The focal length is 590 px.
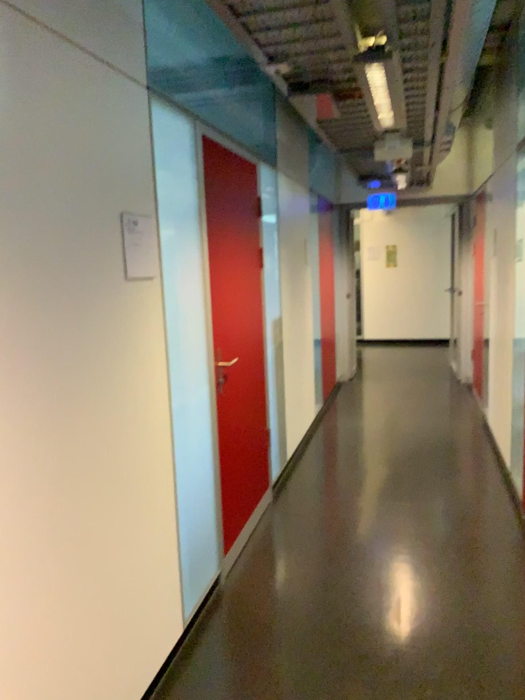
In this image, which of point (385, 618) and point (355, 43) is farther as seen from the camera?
point (385, 618)

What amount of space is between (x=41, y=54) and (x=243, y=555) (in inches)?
97.8

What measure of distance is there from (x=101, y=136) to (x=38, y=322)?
0.65m

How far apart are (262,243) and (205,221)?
1.01 metres

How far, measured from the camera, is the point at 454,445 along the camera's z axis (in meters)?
4.68

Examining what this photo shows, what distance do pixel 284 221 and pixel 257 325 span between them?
1.02 meters

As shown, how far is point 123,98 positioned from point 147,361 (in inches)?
34.4

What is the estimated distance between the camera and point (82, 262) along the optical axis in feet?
5.42

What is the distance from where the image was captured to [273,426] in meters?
3.87

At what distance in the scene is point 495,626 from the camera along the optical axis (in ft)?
7.95

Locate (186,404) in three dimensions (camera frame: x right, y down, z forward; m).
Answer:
(-0.31, 0.26, 2.45)

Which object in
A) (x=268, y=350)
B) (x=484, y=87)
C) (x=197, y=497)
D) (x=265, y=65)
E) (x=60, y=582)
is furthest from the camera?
(x=484, y=87)

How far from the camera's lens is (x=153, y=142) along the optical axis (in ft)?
6.90

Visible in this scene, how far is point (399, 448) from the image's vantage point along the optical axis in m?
4.68

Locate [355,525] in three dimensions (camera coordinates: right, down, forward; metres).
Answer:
(0.54, 1.05, 3.37)

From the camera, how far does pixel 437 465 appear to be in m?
4.27

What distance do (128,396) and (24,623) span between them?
729 mm

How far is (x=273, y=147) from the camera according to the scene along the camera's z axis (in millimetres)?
3920

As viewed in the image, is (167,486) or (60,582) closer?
(60,582)

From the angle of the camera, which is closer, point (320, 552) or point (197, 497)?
point (197, 497)

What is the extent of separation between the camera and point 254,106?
3793 millimetres

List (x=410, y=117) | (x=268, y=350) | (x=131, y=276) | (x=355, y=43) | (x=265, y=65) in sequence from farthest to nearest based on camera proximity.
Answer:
(x=268, y=350), (x=410, y=117), (x=265, y=65), (x=355, y=43), (x=131, y=276)

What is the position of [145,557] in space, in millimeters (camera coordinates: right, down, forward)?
(-405, 750, 2043)
